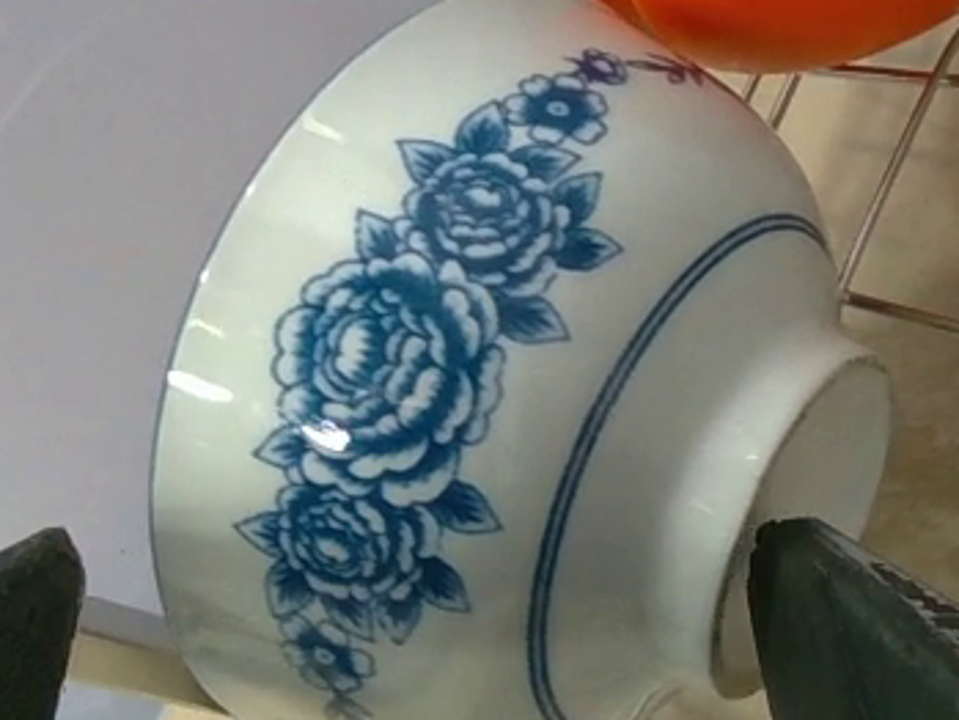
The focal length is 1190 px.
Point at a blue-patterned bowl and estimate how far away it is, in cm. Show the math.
Position in the image: (523, 380)
Opposite edges: (225, 231), (735, 571)
Span in pixels = √((735 − 225)² + (571 − 231)²) = 613 px
Real span ≈ 7.0 cm
Distance from the camera = focal length × real span ÷ span in pixels = 1190 × 7.0 ÷ 613 = 13.6 cm
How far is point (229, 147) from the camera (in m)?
0.354
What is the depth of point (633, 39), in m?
0.156
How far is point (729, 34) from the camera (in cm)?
18.3
